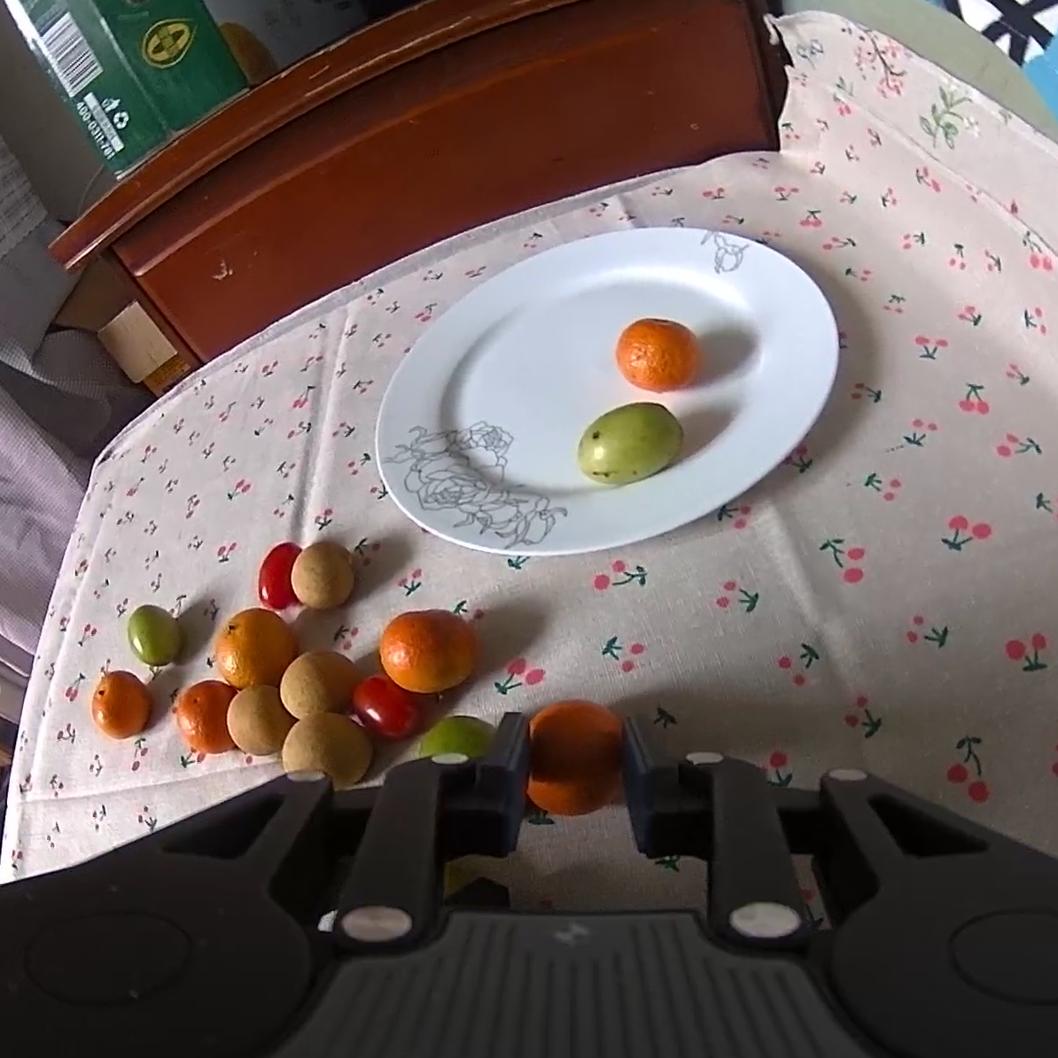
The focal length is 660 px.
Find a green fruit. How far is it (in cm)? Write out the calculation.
Position in the image: (634, 440)
Opposite edges: (578, 462), (681, 425)
Span in pixels = sqrt((681 - 578)**2 + (462 - 425)**2) = 109 px
Actual span ~ 3.8 cm
Distance = focal length * actual span / span in pixels = 660 * 3.8 / 109 = 23.0 cm
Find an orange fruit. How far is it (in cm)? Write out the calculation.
Position in the image: (428, 652)
Opposite edges: (379, 651), (478, 651)
Span in pixels = 478 - 379 = 99 px
Actual span ~ 3.2 cm
Distance = focal length * actual span / span in pixels = 660 * 3.2 / 99 = 21.3 cm
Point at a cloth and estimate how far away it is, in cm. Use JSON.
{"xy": [1004, 592], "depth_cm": 17.1}
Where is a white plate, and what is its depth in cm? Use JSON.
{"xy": [487, 408], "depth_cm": 28.8}
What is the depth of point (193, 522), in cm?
33.4
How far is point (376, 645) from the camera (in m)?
0.242
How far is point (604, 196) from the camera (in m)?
0.368
